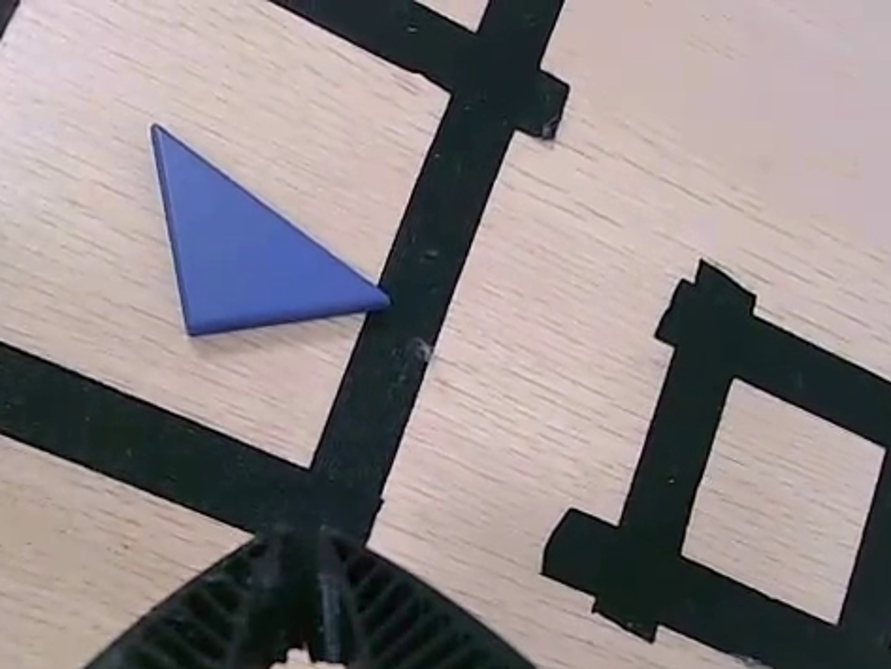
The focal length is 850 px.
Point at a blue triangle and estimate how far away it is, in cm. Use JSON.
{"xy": [240, 247], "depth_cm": 19.3}
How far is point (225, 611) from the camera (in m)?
0.11
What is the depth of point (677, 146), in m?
0.23
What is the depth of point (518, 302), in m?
0.22
